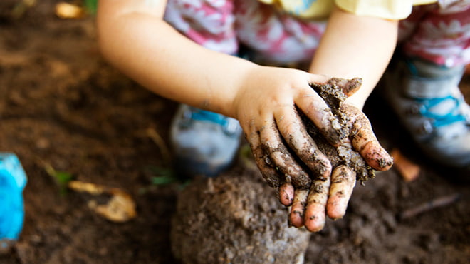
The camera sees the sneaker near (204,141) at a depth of 65 cm.
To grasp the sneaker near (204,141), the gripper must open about 7 cm.
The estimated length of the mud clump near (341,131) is 7 cm.
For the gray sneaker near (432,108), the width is 6 cm.
